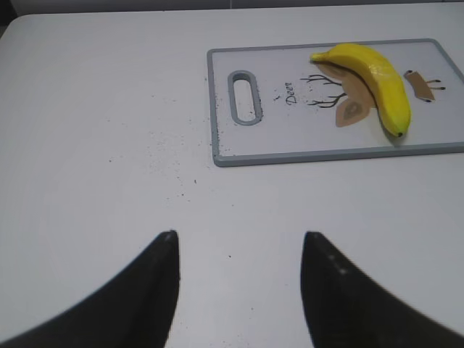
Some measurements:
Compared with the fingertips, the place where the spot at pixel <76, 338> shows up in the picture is lower.
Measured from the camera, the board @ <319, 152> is 17 in away.
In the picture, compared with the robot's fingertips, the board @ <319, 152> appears higher.
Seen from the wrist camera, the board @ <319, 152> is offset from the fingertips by 4 in to the right.
